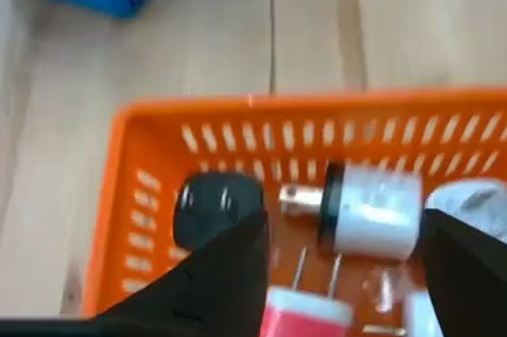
the white plug adapter @ (372, 206) left/right of gripper = Right.
fingertips to the white plug adapter @ (372, 206) along approach axis = 4 cm.
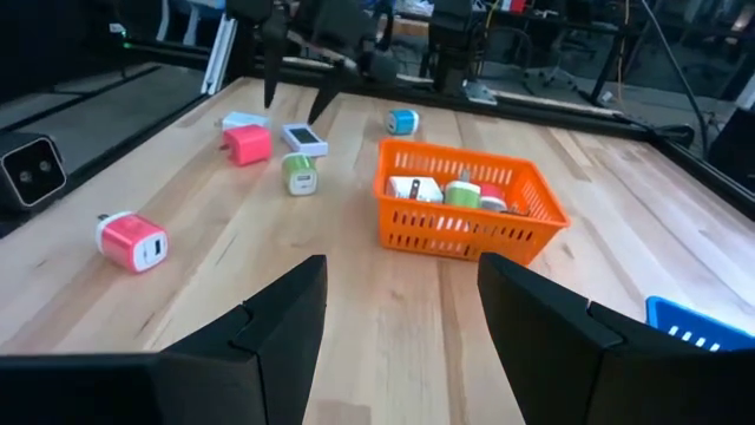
the orange basket @ (465, 213) left/right of gripper = Right.
fingertips to the orange basket @ (465, 213) along approach axis = 18 cm.
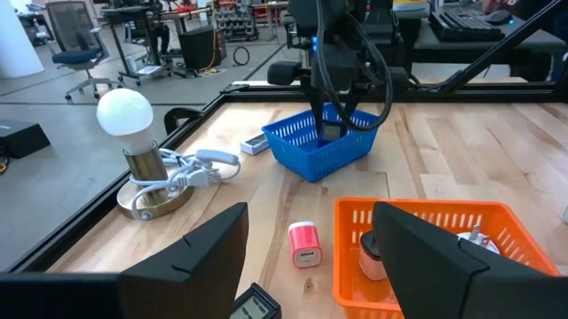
the orange tray @ (437, 206) left/right of gripper = Right.
fingertips to the pink block @ (305, 245) along approach axis = 13 cm.
